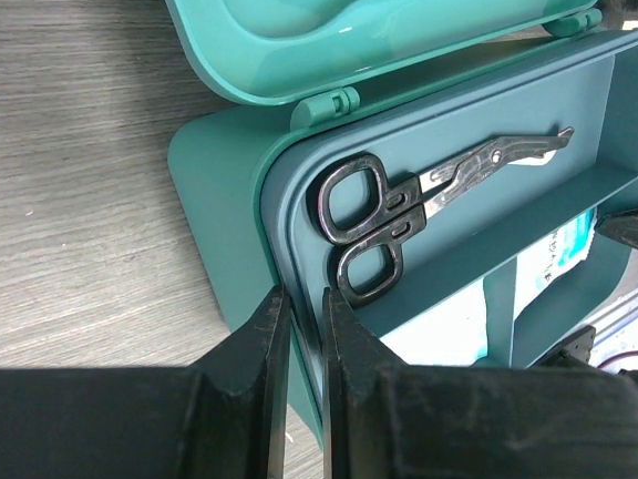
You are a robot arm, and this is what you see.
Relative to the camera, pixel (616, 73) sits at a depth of 0.23m.
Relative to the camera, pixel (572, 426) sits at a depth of 0.03m.
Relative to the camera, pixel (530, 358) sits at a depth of 0.25m.
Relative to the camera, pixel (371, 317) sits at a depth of 0.17m.
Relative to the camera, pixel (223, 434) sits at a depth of 0.04m.
